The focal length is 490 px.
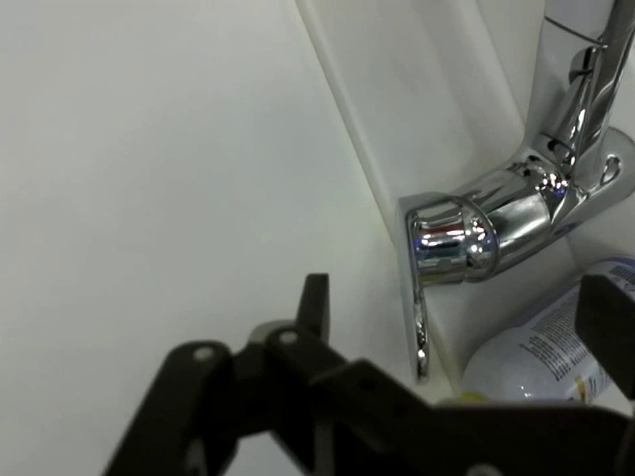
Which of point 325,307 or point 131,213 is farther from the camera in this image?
point 131,213

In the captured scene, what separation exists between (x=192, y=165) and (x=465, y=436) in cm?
23.8

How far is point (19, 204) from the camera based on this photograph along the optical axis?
0.808 ft

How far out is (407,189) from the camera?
0.331 m

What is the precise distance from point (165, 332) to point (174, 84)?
0.138m

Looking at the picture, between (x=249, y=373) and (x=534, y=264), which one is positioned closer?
(x=249, y=373)

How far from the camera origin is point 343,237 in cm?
31.5

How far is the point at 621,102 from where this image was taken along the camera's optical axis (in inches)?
12.55

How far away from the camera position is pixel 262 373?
0.114m

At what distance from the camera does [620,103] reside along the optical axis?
319 millimetres

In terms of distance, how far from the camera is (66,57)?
26.2 centimetres

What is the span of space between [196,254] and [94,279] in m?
0.051

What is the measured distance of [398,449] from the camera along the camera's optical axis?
75 millimetres

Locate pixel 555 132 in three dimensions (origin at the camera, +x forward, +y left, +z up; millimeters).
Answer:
(266, -136, 60)

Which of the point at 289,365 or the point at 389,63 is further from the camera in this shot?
the point at 389,63

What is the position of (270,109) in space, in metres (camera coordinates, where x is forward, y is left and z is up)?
(0.306, 0.029, 0.080)

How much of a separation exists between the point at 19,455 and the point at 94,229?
0.358 ft

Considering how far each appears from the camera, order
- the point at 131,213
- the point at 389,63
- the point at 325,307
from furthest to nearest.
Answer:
1. the point at 389,63
2. the point at 131,213
3. the point at 325,307

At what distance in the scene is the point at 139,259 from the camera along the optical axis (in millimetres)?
265

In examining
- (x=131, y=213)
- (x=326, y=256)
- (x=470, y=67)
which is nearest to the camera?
(x=131, y=213)

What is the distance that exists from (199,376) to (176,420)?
0.043 feet

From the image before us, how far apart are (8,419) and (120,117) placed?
0.511ft

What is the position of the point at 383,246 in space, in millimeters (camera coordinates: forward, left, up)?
(326, -45, -6)
